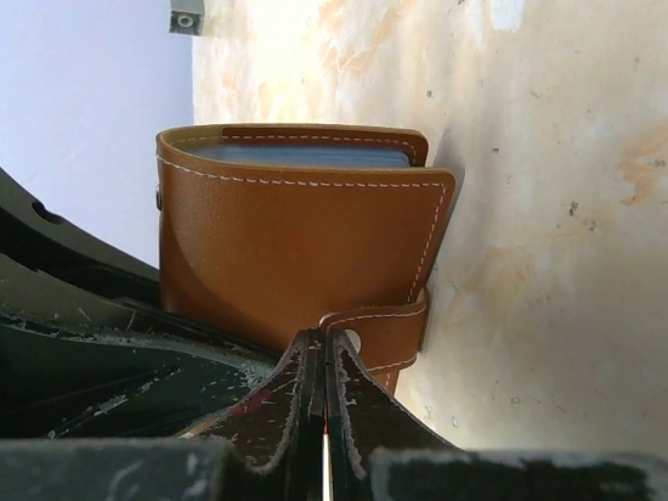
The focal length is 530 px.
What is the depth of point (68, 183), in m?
0.618
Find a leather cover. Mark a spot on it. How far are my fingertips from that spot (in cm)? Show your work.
Where the fingertips would meet: pixel (325, 339), depth ~ 14.9 cm
Leather cover: pixel (301, 245), depth ~ 13.7 cm
Forward = object depth - fingertip depth = 13.7 - 14.9 = -1.2 cm
Right of the fingertips ~ -0.6 cm
Down from the fingertips ~ -2.6 cm
Total distance = sqrt(forward**2 + right**2 + down**2) = sqrt((-1.2)**2 + (-0.6)**2 + (-2.6)**2) = 2.9 cm
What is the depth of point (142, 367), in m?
0.140
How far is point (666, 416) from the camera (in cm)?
9.1
